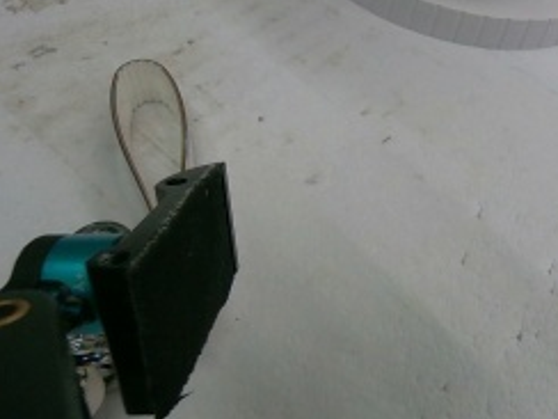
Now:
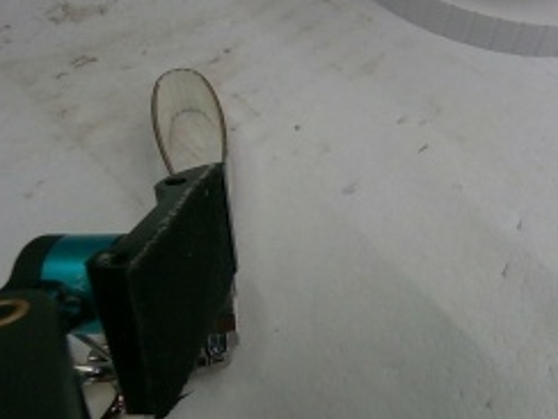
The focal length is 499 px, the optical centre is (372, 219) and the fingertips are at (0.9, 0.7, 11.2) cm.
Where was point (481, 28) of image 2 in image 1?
[445, 21]
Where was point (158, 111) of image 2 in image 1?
[118, 101]
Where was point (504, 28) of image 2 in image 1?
[468, 21]
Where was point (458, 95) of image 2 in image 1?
[422, 87]
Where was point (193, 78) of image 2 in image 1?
[154, 70]
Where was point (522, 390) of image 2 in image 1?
[478, 373]
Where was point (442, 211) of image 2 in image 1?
[403, 201]
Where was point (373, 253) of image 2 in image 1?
[335, 242]
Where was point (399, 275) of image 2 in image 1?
[359, 264]
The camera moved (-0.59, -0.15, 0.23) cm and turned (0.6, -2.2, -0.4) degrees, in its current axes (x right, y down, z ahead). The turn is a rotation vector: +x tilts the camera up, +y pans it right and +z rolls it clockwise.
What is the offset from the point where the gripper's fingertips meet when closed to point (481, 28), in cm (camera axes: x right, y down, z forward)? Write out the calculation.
In image 1: (445, 21)
Lens distortion: small
Corrected for the turn = (445, 21) rotated by (-0.6, 2.2, 0.4) degrees = (466, 26)
Parallax in x = 466 - 481 = -15 px
Pixels from centre = 466 - 372 = 94 px
Depth = (focal length × move right - pixels from centre × move ahead) / parallax = (499 × (-0.59) - 94 × 0.23) / (-15) = (-294.41 - 21.62) / (-15) = -316.03 / (-15) = 21.1 cm
Right of the camera = (x - centre x) × depth / focal length = (481 - 372) × 21.1 / 499 = 4.6 cm
Down from the camera = (y - centre y) × depth / focal length = (28 - 219) × 21.1 / 499 = -8.1 cm
From the fingertips = (right, down, depth) - fingertips = (4.6, -8.1, 21.1) - (0.9, 0.7, 11.2) = (3.7, -8.8, 9.9) cm
Between the fingers? no
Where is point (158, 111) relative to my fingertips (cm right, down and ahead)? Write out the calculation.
In image 1: (118, 101)
Lens distortion: small, but the parallax is too slight for a reliable depth
Estimated depth ≈ 15.9 cm
Right of the camera = (x - centre x) × depth / focal length = (158 - 372) × 15.9 / 499 = -6.8 cm
Down from the camera = (y - centre y) × depth / focal length = (111 - 219) × 15.9 / 499 = -3.4 cm
From the fingertips = (right, down, depth) - fingertips = (-6.8, -3.4, 15.9) - (0.9, 0.7, 11.2) = (-7.7, -4.1, 4.7) cm
Between the fingers? no
